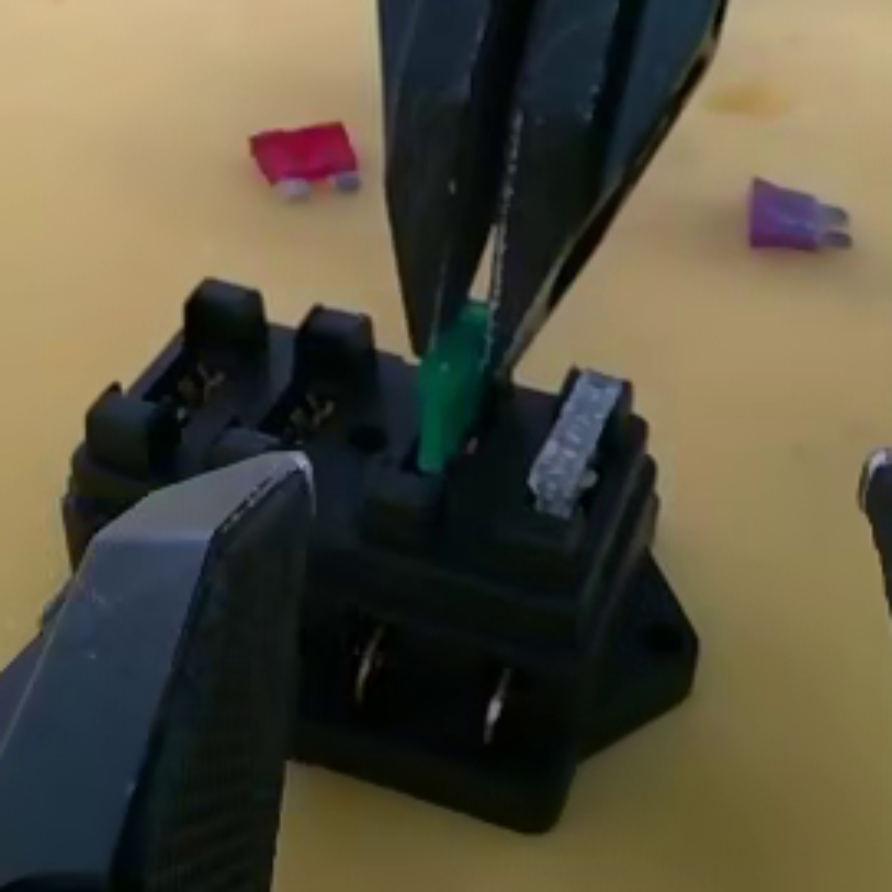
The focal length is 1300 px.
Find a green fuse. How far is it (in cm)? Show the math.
Location: (452, 373)
Opposite edges: (442, 467), (459, 314)
Apparent size = √((459 − 442)² + (467 − 314)²) = 154 px
Actual size ≈ 1.7 cm
Depth = focal length × actual size / apparent size = 1300 × 1.7 / 154 = 14.4 cm
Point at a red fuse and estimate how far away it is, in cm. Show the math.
Location: (301, 159)
Opposite edges: (261, 169), (355, 152)
Apparent size = √((355 − 261)² + (169 − 152)²) = 96 px
Actual size ≈ 1.8 cm
Depth = focal length × actual size / apparent size = 1300 × 1.8 / 96 = 24.4 cm
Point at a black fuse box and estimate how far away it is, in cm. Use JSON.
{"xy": [488, 640], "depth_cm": 13.8}
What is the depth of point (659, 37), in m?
0.12
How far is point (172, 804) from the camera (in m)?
0.06
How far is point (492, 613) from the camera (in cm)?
13.7
